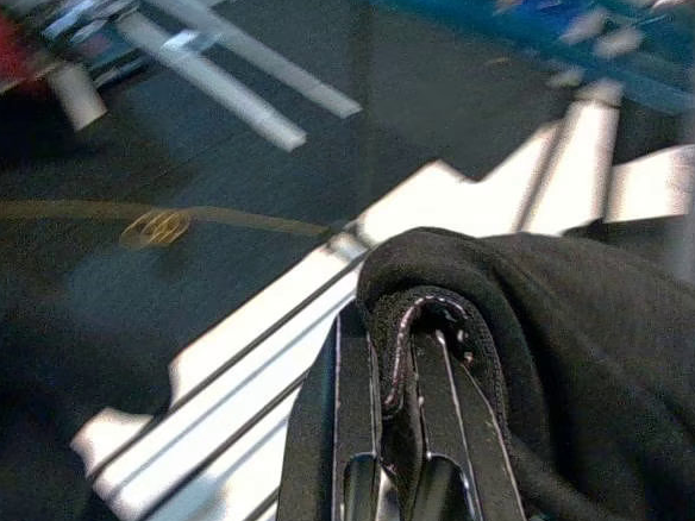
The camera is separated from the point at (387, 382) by 7.7 centimeters.
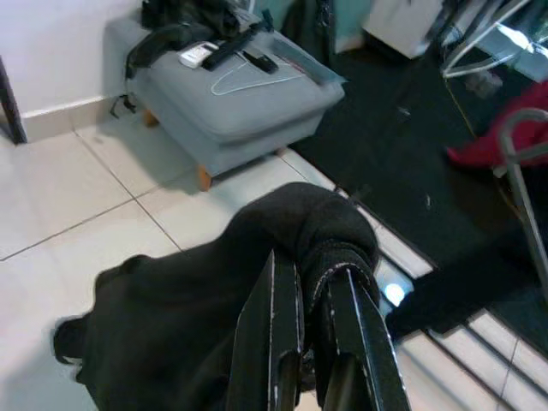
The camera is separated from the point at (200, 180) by 111.7 centimeters.
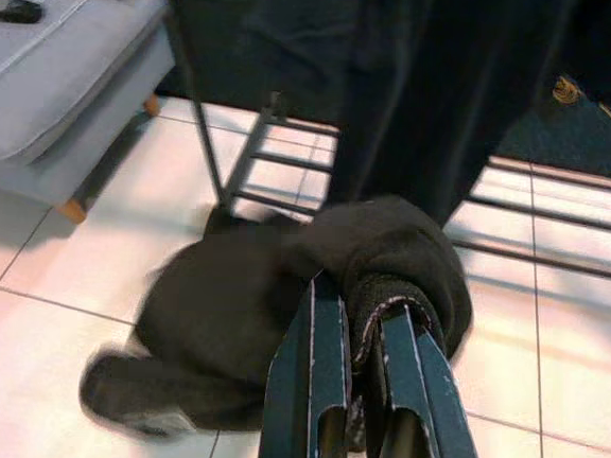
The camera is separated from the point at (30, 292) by 89.7 centimeters.
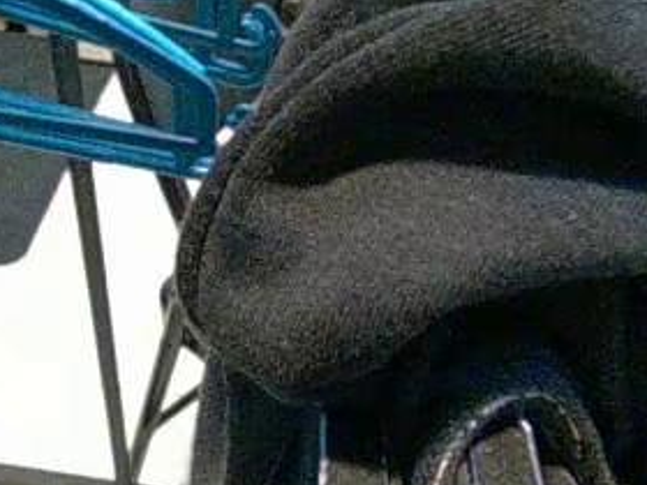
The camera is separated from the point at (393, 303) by 7.7 centimeters.
